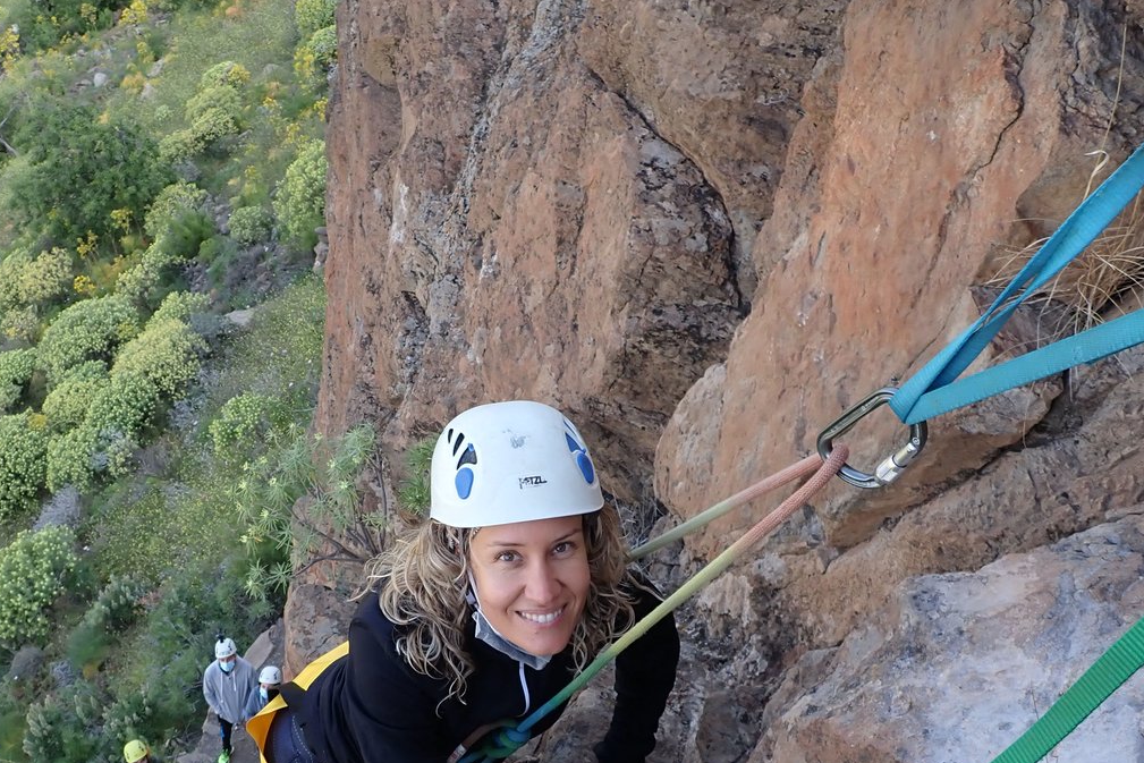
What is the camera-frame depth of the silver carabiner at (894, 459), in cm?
229.5
